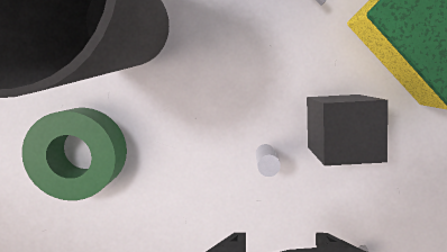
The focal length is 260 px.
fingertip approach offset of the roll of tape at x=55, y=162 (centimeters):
8.7
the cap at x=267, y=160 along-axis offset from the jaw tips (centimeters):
7.6
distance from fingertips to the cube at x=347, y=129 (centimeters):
8.6
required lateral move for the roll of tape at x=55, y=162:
left
